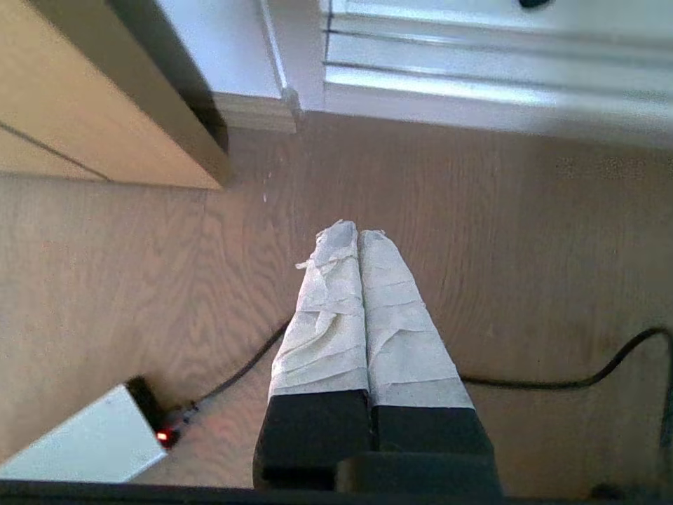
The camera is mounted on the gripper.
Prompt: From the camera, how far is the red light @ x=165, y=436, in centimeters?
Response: 53.0 cm

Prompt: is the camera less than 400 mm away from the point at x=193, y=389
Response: No

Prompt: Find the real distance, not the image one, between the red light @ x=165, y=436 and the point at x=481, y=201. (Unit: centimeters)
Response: 49.3 cm

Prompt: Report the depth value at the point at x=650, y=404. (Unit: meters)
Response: 0.578 m

